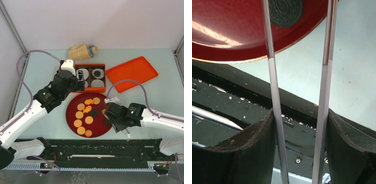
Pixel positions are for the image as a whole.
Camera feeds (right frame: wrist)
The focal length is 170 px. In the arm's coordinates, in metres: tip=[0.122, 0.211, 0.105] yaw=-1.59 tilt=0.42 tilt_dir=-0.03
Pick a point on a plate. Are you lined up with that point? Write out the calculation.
Plate: pixel (234, 31)
Where the gripper would land: (300, 73)
Error right in the image ~ -0.081 m
Error up in the image ~ 0.057 m
Image right, in the arm's axes = (cos(yaw), sin(yaw)) = (cos(-1.59), sin(-1.59)) = (-0.019, -1.000)
Image up, in the arm's axes = (-sin(yaw), cos(yaw)) = (1.000, -0.019)
Move = error right * image right + error up * image up = -0.081 * (-0.019, -1.000) + 0.057 * (1.000, -0.019) = (0.059, 0.080) m
Target = tip + move = (0.122, 0.211) + (0.059, 0.080) = (0.181, 0.291) m
Distance to move = sqrt(0.059**2 + 0.080**2) = 0.099 m
Lined up (within 0.02 m)? 0.099 >= 0.02, so no
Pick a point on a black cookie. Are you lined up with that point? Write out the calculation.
Black cookie: pixel (284, 11)
Where the gripper would land: (300, 73)
Error right in the image ~ -0.019 m
Error up in the image ~ 0.080 m
Image right, in the arm's axes = (cos(yaw), sin(yaw)) = (cos(-1.59), sin(-1.59)) = (-0.019, -1.000)
Image up, in the arm's axes = (-sin(yaw), cos(yaw)) = (1.000, -0.019)
Move = error right * image right + error up * image up = -0.019 * (-0.019, -1.000) + 0.080 * (1.000, -0.019) = (0.080, 0.017) m
Target = tip + move = (0.122, 0.211) + (0.080, 0.017) = (0.202, 0.228) m
Distance to move = sqrt(0.080**2 + 0.017**2) = 0.082 m
Lined up (within 0.02 m)? 0.082 >= 0.02, so no
